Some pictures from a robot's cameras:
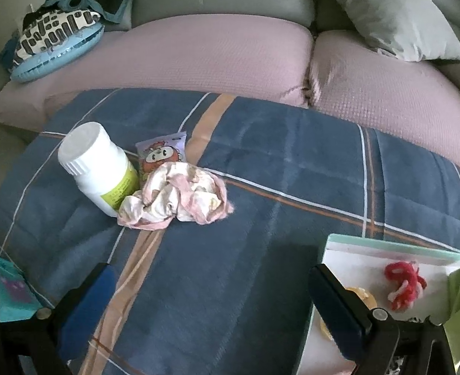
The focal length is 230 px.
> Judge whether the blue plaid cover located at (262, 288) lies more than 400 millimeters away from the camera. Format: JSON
{"answer": false}
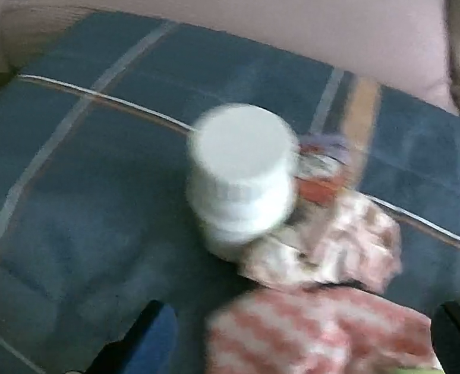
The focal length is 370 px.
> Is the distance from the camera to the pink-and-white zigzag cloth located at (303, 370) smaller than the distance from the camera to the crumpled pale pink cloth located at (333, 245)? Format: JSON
{"answer": true}
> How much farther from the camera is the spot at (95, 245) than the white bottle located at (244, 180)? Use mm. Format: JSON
{"answer_mm": 77}
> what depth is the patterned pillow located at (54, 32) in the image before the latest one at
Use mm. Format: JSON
{"answer_mm": 548}
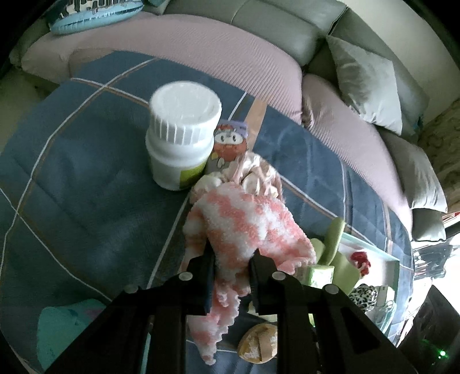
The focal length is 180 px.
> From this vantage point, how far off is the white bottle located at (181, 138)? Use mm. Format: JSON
{"answer_mm": 105}
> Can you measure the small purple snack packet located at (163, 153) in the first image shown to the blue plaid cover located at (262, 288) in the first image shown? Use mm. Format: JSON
{"answer_mm": 167}
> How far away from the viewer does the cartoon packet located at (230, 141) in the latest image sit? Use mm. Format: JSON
{"answer_mm": 188}
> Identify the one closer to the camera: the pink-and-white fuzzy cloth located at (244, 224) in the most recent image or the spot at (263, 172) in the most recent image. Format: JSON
{"answer": "pink-and-white fuzzy cloth located at (244, 224) in the most recent image"}
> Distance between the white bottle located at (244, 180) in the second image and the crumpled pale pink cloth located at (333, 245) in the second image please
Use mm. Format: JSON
{"answer_mm": 74}
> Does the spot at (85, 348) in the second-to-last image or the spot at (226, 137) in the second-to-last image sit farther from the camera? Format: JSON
{"answer": "spot at (85, 348) in the second-to-last image"}
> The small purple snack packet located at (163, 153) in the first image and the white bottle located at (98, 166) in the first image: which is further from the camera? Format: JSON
{"answer": "small purple snack packet"}
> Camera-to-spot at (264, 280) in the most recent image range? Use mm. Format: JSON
{"answer_mm": 78}
